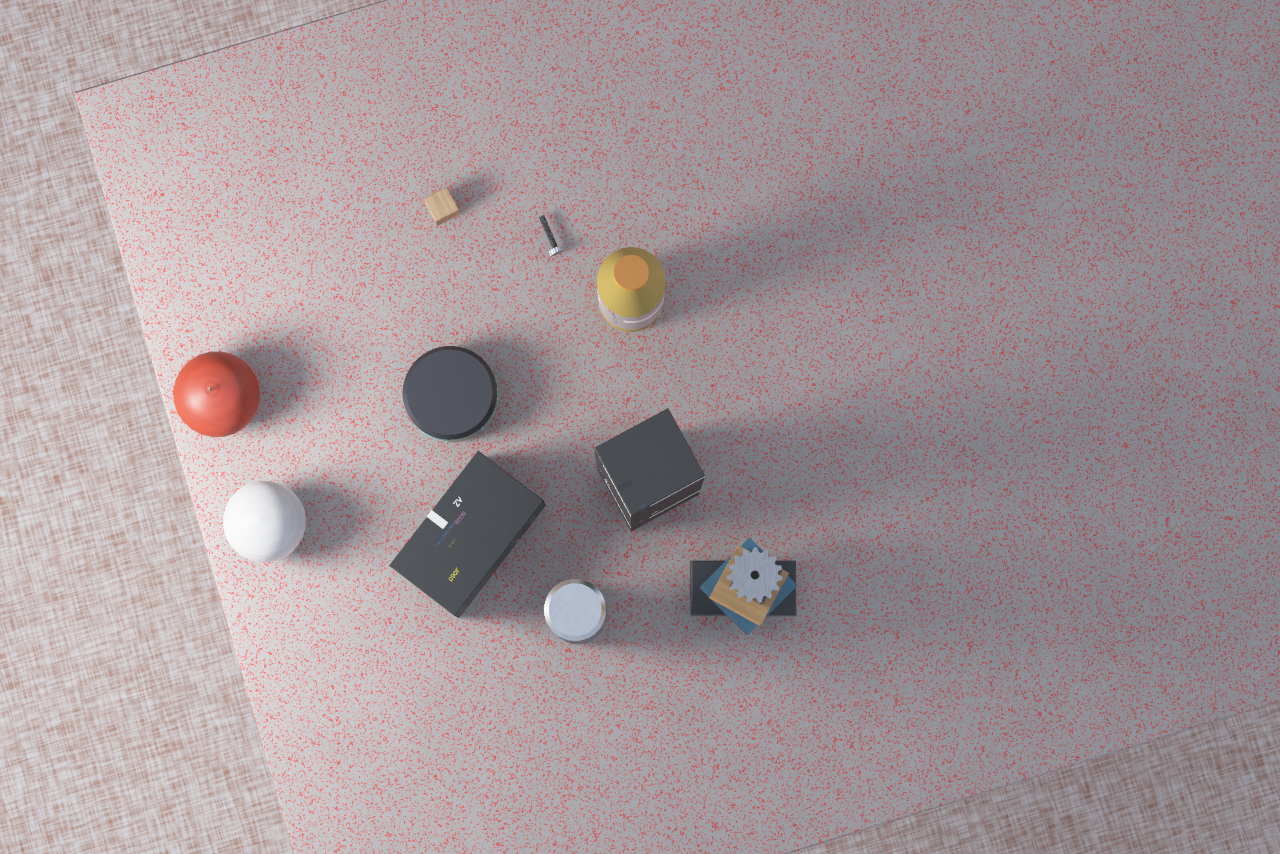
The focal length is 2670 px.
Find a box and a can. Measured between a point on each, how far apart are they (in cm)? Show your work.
Box: at (468, 534), depth ≈ 235.1 cm
Can: at (450, 394), depth ≈ 239.1 cm
Offset across the image ≈ 12.5 cm
Depth offset = 239.1 - 235.1 = 4.0 cm
Straight-line distance = √(offset across the image² + depth offset²) = √(12.5² + 4.0²) = 13.1 cm
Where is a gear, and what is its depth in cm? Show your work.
Position in the image: (745, 578)
Opposite edges: (735, 555), (770, 590)
Apparent span = √((770 - 735)² + (590 - 555)²) = 49 px
Real span ≈ 4.2 cm
Depth = focal length × real span / apparent span = 2670 × 4.2 / 49 = 228.9 cm
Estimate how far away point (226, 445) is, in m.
2.421
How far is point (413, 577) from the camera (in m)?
2.346
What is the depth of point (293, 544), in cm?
236.4
